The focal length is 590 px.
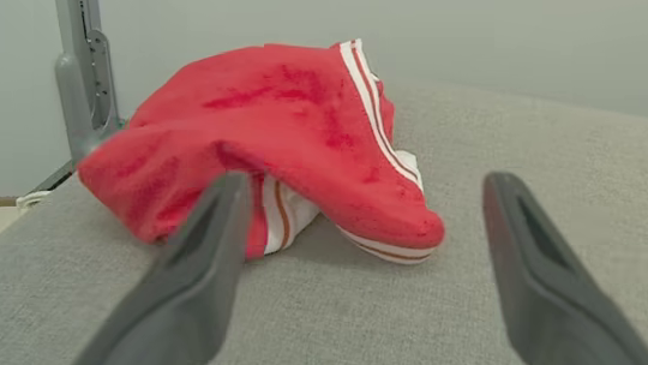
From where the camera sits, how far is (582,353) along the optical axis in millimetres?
71

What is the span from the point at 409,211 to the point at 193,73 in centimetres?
19.9

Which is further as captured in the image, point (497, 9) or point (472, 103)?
point (497, 9)

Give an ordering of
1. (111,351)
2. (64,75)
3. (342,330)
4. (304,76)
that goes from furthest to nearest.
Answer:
1. (64,75)
2. (304,76)
3. (342,330)
4. (111,351)

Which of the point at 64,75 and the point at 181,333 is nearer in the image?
the point at 181,333

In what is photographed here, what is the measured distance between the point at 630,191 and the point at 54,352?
0.355 meters

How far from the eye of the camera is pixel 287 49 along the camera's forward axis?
0.402 metres

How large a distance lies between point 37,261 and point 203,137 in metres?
0.124

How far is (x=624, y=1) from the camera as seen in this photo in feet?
2.395

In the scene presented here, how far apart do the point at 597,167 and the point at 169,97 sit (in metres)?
0.304

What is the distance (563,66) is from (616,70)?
68 mm

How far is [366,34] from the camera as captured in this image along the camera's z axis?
0.845m

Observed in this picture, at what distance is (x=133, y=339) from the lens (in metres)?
0.073

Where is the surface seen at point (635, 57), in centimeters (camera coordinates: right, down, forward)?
(41.7, -16.8, 76.0)

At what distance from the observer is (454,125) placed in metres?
0.461

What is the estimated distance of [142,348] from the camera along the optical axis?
0.072 m

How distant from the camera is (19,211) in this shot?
71.6cm

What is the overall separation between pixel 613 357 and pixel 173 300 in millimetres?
55

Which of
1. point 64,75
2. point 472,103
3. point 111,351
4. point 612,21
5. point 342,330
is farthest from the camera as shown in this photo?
point 64,75

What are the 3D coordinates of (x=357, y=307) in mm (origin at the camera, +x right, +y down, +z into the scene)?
(17, 62, 292)

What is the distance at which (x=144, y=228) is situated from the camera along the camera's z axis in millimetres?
306

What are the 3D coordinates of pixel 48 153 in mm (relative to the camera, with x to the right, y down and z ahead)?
(-400, -44, 857)

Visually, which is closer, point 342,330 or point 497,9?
point 342,330
